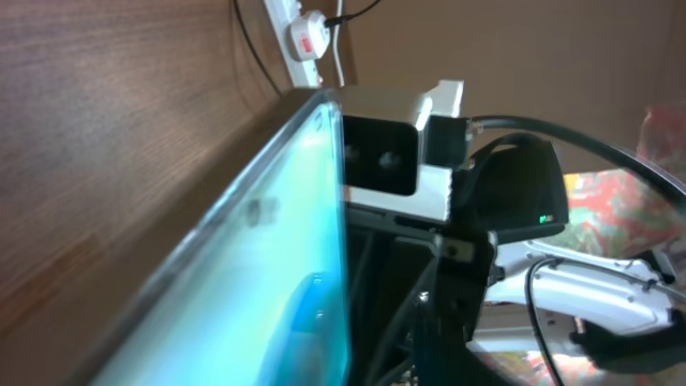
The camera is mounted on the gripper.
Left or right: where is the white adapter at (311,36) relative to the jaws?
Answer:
Left.
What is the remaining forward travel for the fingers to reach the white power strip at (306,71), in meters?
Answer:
0.425 m.
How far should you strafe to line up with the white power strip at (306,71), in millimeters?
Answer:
51 mm to the left.
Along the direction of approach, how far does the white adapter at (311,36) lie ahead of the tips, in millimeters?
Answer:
391 mm.
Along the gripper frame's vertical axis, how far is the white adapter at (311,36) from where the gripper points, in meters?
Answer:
0.058 m up.
